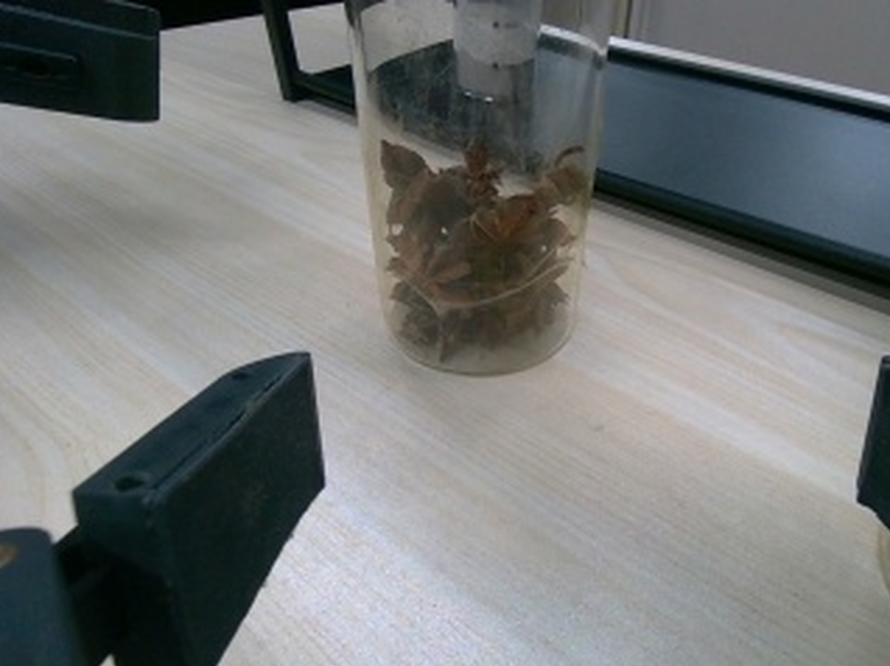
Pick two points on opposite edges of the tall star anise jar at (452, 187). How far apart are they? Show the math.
Real span ≈ 6.1 cm
Edges: (368, 187), (591, 187)
Span in the image = 591 - 368 = 223 px
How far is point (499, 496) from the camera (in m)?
0.153
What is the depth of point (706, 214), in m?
0.252
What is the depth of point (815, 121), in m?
0.358
